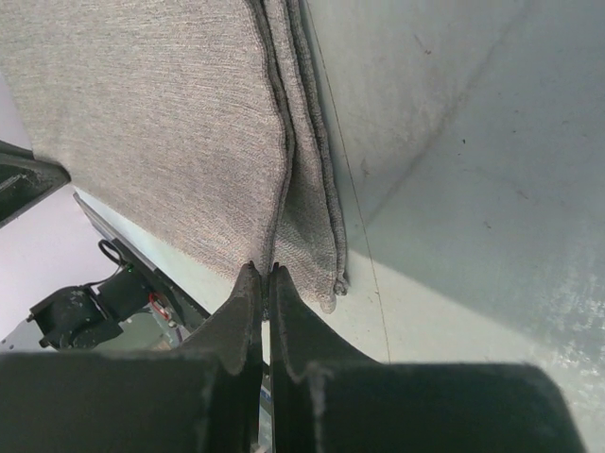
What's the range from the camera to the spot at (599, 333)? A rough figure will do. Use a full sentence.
From the lens, the spot at (599, 333) is about 0.09 meters away.
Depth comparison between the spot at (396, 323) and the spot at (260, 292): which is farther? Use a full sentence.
For the spot at (396, 323) versus the spot at (260, 292), the deeper object is the spot at (396, 323).
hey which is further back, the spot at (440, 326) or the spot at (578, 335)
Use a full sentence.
Seen from the camera, of the spot at (440, 326) and the spot at (578, 335) the further one is the spot at (440, 326).
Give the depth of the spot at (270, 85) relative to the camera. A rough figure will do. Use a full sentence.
From the viewpoint of this photo, the spot at (270, 85) is 0.11 meters away.
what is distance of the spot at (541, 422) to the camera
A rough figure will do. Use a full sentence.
The depth of the spot at (541, 422) is 0.03 meters.
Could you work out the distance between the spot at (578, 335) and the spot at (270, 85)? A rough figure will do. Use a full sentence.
The distance from the spot at (578, 335) to the spot at (270, 85) is 0.09 meters.
